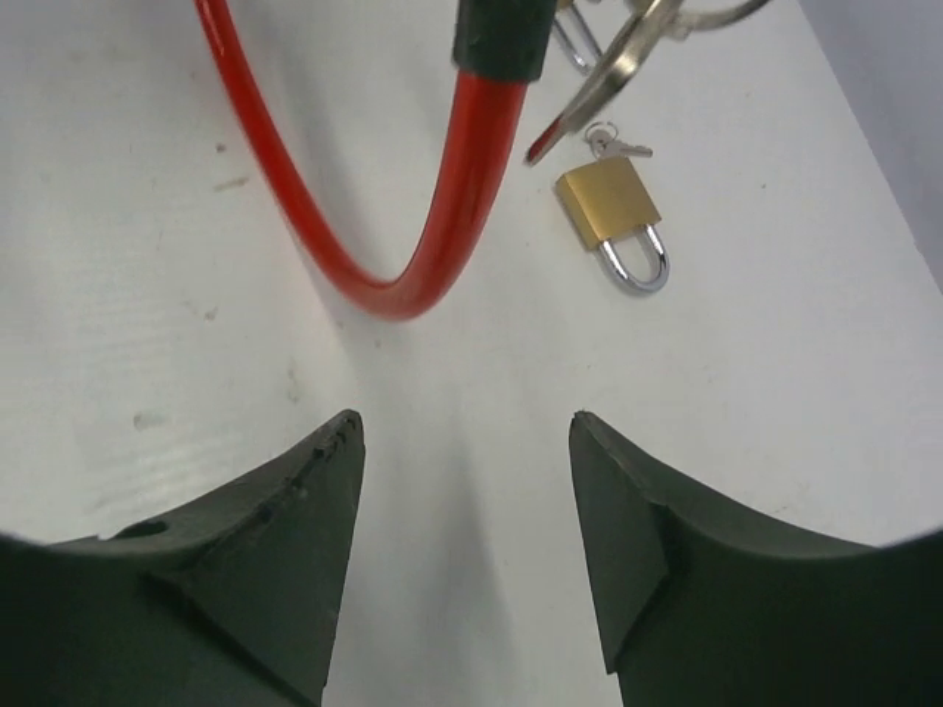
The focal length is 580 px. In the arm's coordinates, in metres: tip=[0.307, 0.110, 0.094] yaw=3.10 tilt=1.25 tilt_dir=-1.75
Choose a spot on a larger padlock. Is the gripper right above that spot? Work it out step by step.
Larger padlock: at (607, 202)
Going straight down, the gripper lands at: (388, 467)
Error right in the picture ~ 0.100 m
Error up in the picture ~ 0.135 m
Picture right, in the arm's axes = (cos(yaw), sin(yaw)) = (cos(3.10), sin(3.10)) = (-0.999, 0.042)
Picture up, in the arm's axes = (-sin(yaw), cos(yaw)) = (-0.042, -0.999)
Move = error right * picture right + error up * picture up = 0.100 * (-0.999, 0.042) + 0.135 * (-0.042, -0.999) = (-0.106, -0.131) m
New position = tip + move = (0.307, 0.110) + (-0.106, -0.131) = (0.201, -0.021) m
Length of the move = sqrt((-0.106)**2 + (-0.131)**2) = 0.169 m
Lined up (within 0.02 m)? 0.169 >= 0.02, so no
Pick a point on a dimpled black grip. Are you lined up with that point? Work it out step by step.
Dimpled black grip: at (503, 36)
Going straight down, the gripper lands at: (388, 467)
Error right in the picture ~ -0.026 m, ignoring height (the point only appears right of the landing spot because of the viewpoint)
Error up in the picture ~ 0.045 m
Picture right, in the arm's axes = (cos(yaw), sin(yaw)) = (cos(3.10), sin(3.10)) = (-0.999, 0.042)
Picture up, in the arm's axes = (-sin(yaw), cos(yaw)) = (-0.042, -0.999)
Move = error right * picture right + error up * picture up = -0.026 * (-0.999, 0.042) + 0.045 * (-0.042, -0.999) = (0.024, -0.046) m
New position = tip + move = (0.307, 0.110) + (0.024, -0.046) = (0.331, 0.064) m
Length of the move = sqrt(0.024**2 + (-0.046)**2) = 0.052 m
Lined up (within 0.02 m)? 0.052 >= 0.02, so no
